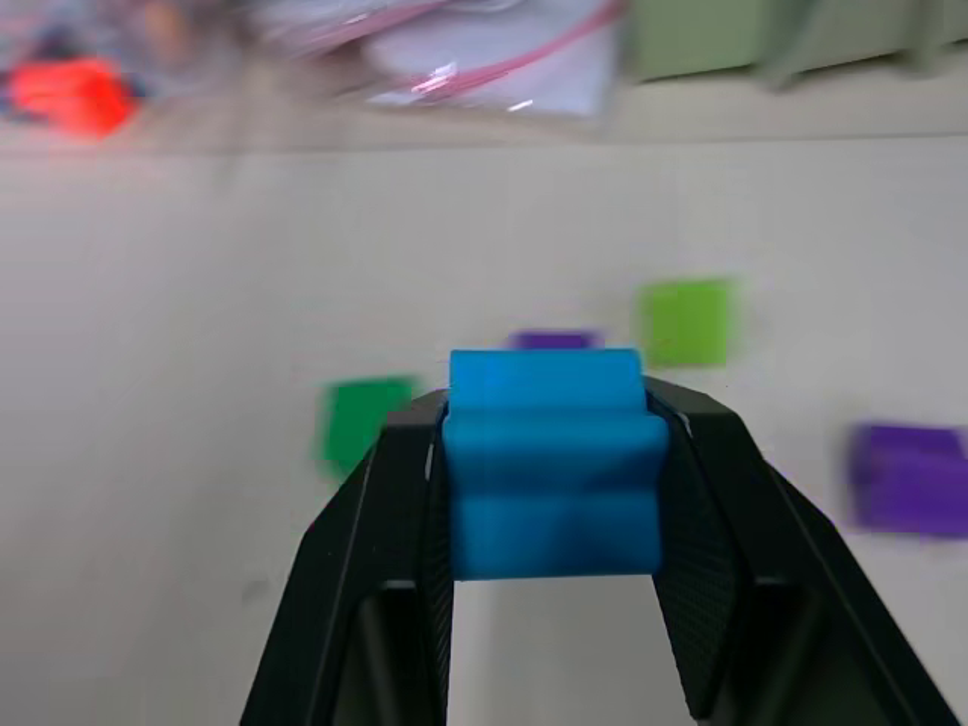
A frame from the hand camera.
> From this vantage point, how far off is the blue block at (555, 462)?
0.073 metres
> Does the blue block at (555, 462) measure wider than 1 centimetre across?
yes
